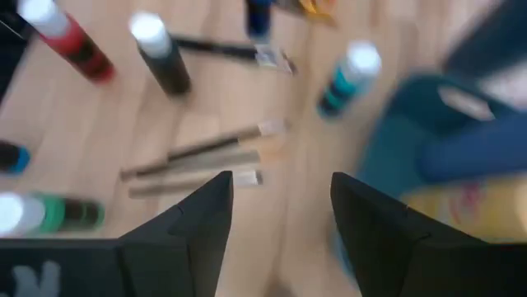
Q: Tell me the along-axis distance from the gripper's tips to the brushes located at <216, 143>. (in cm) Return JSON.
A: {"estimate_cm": 17.9}
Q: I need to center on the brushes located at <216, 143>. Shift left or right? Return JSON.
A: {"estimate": "left"}
